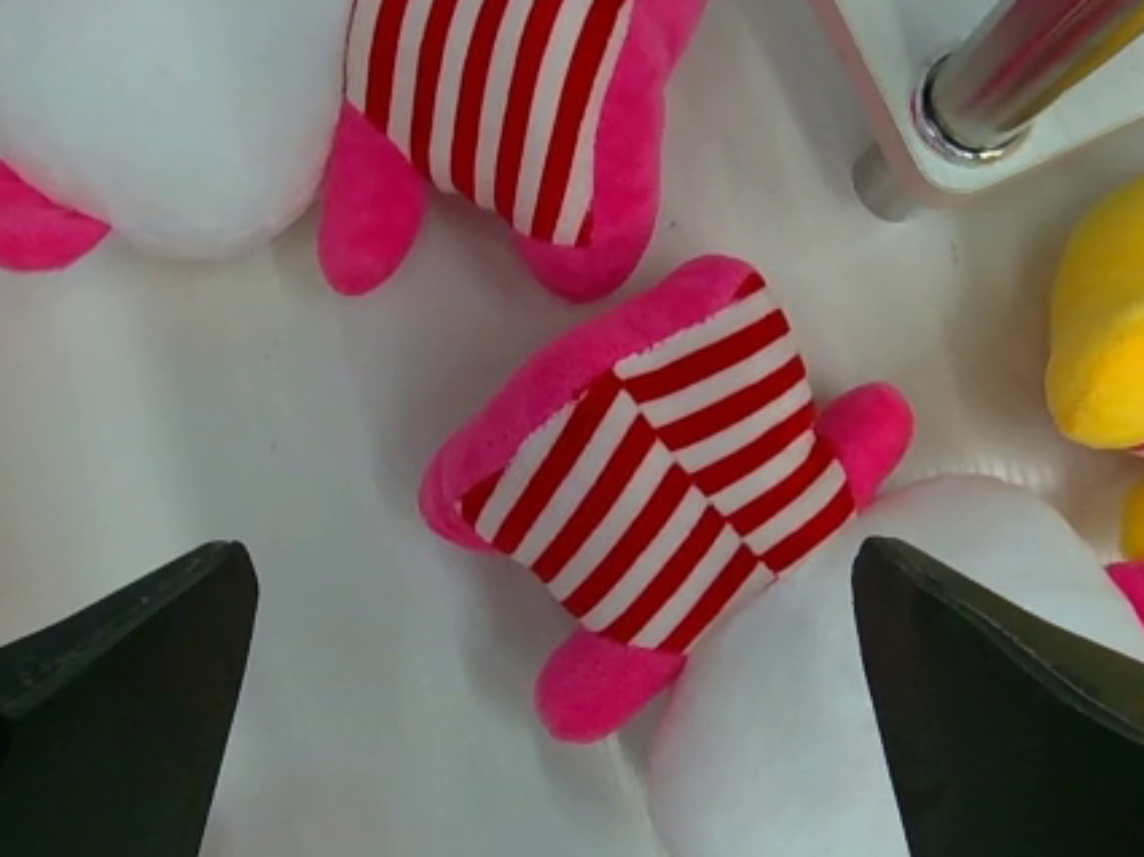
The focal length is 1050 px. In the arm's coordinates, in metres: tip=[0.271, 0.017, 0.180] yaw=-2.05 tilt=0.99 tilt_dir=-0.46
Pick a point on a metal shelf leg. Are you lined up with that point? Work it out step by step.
Metal shelf leg: pixel (1094, 4)
Where the gripper would land if it went straight down: (564, 566)
Error right in the image: about 0.097 m
Error up in the image: about 0.100 m
Image right, in the arm's axes = (cos(yaw), sin(yaw)) = (cos(-2.05), sin(-2.05)) = (-0.461, -0.887)
Image up, in the arm's axes = (-sin(yaw), cos(yaw)) = (0.887, -0.461)
Move = error right * image right + error up * image up = 0.097 * (-0.461, -0.887) + 0.100 * (0.887, -0.461) = (0.044, -0.132) m
Goal = tip + move = (0.271, 0.017) + (0.044, -0.132) = (0.315, -0.115) m
Distance to move = sqrt(0.044^2 + (-0.132)^2) = 0.139 m
Lined up (within 0.02 m)? 0.139 >= 0.02, so no
